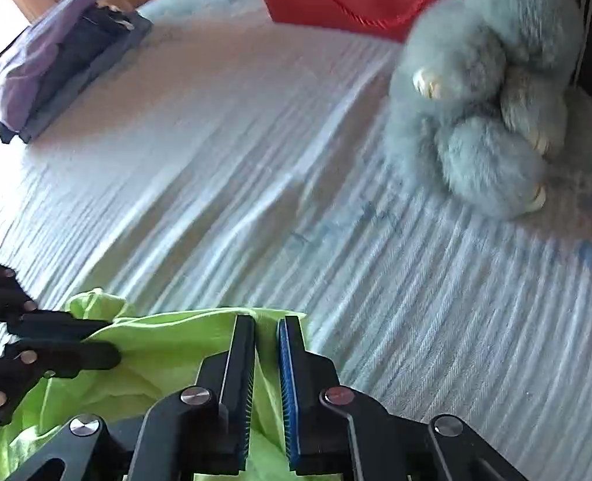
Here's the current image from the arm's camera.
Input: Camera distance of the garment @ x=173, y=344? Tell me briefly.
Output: Somewhere near 6.0 in.
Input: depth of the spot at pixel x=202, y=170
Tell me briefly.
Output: Close to 9.7 in.
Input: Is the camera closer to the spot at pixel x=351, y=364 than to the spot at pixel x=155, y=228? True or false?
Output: true
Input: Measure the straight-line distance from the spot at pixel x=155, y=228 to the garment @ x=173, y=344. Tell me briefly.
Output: About 4.2 in, straight-line.
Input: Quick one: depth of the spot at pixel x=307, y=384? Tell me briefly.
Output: 3.4 in or so.
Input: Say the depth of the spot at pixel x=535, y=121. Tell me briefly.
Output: The depth is 5.2 in.
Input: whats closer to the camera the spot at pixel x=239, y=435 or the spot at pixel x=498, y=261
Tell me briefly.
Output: The spot at pixel x=239, y=435 is in front.
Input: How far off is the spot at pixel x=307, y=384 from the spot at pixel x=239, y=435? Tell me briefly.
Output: Around 0.9 in, point to point.
